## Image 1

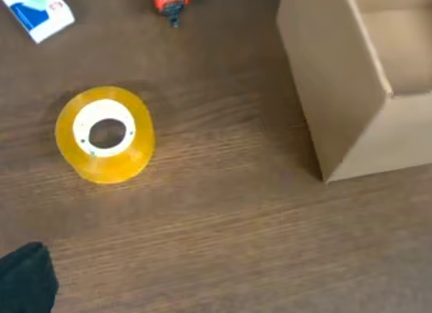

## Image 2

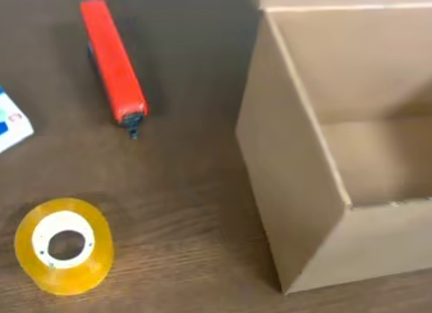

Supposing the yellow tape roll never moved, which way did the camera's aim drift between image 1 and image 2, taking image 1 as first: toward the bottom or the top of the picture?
The top

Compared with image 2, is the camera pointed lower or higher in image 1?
Lower

